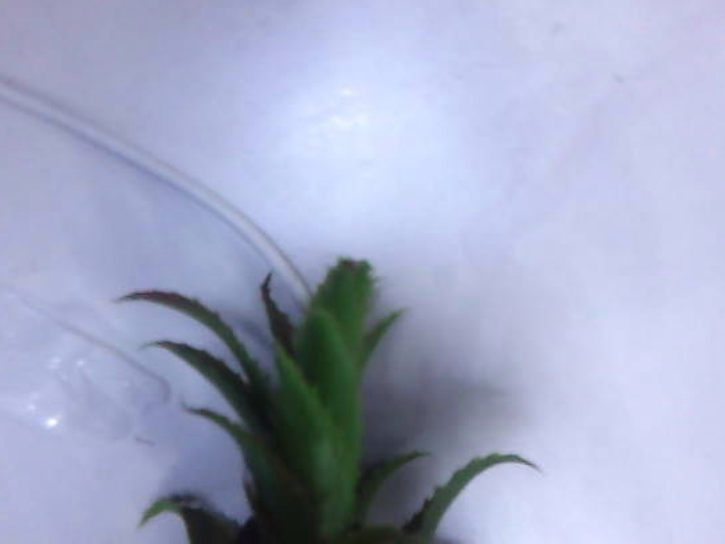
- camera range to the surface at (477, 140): 5 inches
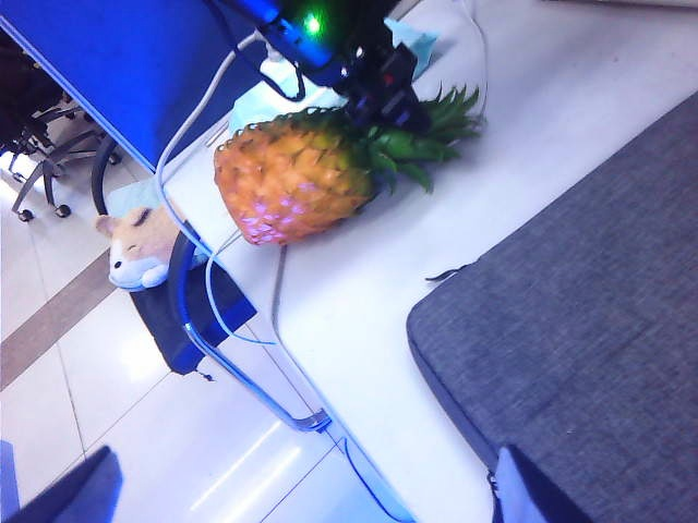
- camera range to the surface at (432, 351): 12 inches
